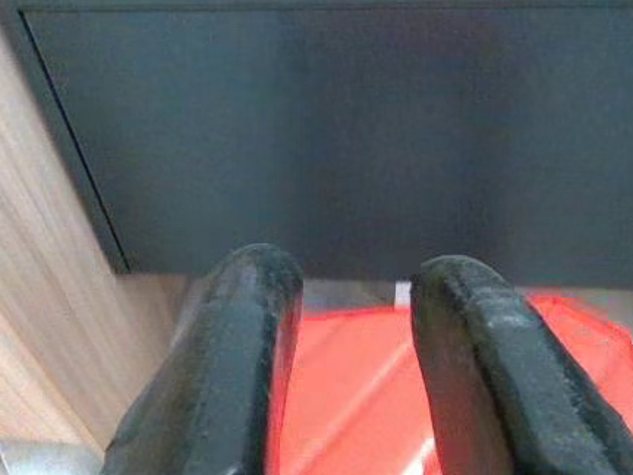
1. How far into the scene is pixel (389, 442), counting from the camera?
approximately 31.2 centimetres
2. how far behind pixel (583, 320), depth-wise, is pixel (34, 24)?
approximately 14.3 centimetres
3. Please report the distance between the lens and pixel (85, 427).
approximately 67.5 centimetres
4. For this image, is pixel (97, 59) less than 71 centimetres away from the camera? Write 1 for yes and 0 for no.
1
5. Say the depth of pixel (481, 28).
approximately 47.0 centimetres
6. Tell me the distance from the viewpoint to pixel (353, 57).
approximately 49.7 centimetres
